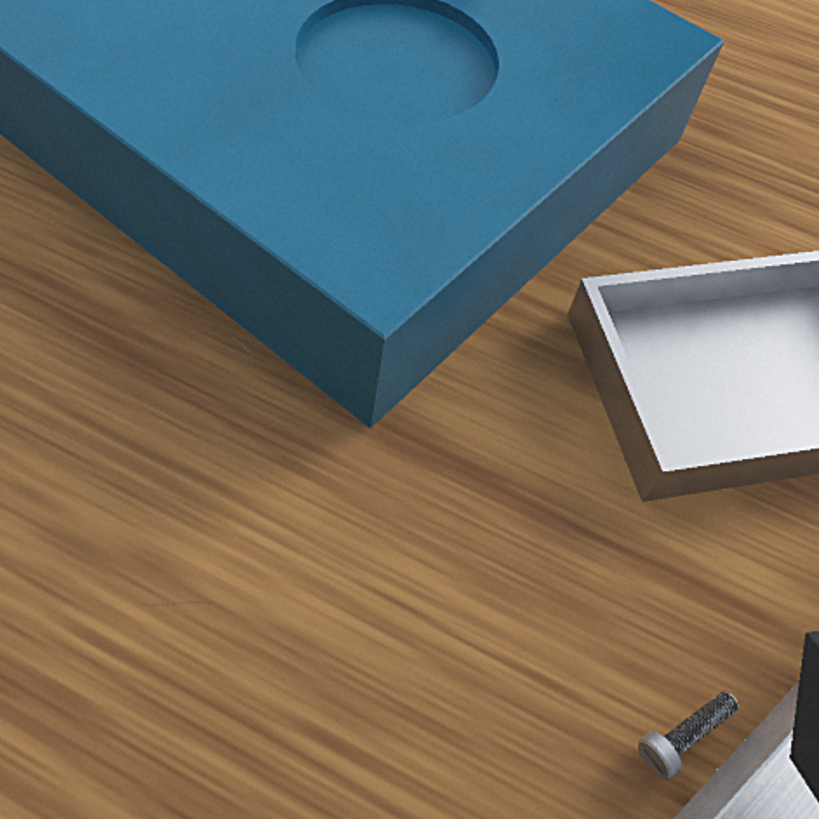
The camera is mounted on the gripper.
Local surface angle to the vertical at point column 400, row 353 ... 0 deg
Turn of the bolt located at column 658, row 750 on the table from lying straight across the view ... 35 deg
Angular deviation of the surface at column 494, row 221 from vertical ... 90 deg
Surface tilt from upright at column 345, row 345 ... 0 deg
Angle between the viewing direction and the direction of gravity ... 33 deg
